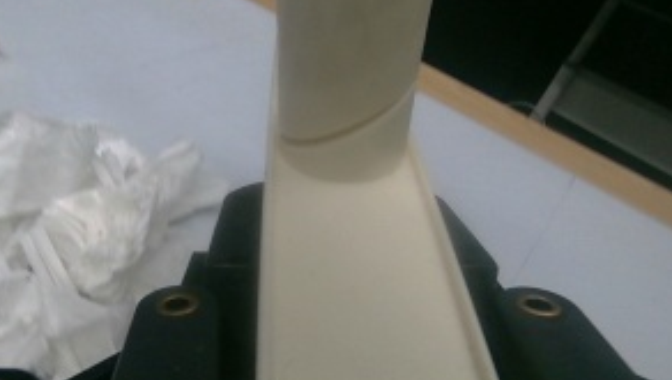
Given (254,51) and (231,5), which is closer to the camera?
(254,51)

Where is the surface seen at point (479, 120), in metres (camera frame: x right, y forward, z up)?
(0.110, 0.400, 0.053)

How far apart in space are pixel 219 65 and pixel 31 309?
0.209 metres

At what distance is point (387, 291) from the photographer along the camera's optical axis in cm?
7.8

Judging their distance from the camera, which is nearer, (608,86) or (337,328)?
(337,328)

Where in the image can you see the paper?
[12,222]

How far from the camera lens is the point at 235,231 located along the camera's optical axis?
0.295 ft

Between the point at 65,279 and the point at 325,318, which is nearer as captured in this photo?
the point at 325,318

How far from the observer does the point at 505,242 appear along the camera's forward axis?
266mm

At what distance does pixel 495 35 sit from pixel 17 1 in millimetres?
1571

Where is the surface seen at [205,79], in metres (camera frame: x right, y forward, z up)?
(-0.081, 0.308, 0.069)

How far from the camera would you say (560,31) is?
150.4 cm

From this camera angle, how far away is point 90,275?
0.173 metres

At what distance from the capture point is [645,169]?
1513mm

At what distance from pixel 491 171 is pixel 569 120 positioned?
141.1 centimetres

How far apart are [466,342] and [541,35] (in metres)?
1.656

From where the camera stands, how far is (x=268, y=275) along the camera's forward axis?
79 millimetres

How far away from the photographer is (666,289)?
0.274 metres
